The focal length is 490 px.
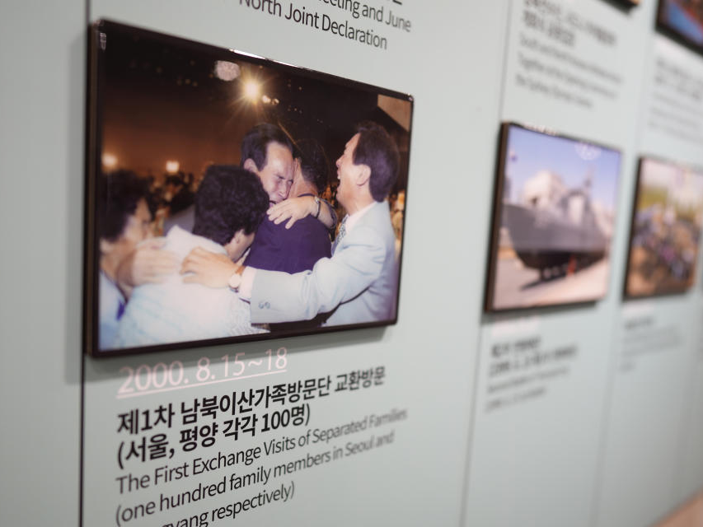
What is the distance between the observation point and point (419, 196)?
159cm

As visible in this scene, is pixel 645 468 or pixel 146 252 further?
pixel 645 468

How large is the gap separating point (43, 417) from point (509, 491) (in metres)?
1.83

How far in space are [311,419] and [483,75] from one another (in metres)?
1.27

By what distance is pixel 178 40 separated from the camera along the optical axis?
1035 millimetres

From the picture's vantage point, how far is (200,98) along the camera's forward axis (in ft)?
3.51

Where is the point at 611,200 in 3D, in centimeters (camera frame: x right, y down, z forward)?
(119, -29, 227)

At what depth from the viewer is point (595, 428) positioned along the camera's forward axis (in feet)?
8.29

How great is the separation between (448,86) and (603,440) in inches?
80.7

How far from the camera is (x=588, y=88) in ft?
7.03

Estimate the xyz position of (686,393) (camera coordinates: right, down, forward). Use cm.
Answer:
(212, 82, 316)

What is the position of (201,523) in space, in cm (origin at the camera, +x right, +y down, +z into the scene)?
(-38, 66, 124)

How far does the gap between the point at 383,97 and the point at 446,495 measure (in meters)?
1.44

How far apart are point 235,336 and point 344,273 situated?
1.15ft

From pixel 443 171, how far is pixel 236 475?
1.11 metres

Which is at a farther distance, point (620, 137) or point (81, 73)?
point (620, 137)

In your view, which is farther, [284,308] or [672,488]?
[672,488]

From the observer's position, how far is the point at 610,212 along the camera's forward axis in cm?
228

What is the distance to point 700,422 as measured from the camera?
3.36 metres

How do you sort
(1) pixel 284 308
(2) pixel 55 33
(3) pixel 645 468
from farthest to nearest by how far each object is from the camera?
(3) pixel 645 468 > (1) pixel 284 308 > (2) pixel 55 33

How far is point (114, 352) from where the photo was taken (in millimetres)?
1026

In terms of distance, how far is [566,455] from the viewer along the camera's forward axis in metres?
2.37

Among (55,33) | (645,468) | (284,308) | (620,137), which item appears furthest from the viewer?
(645,468)
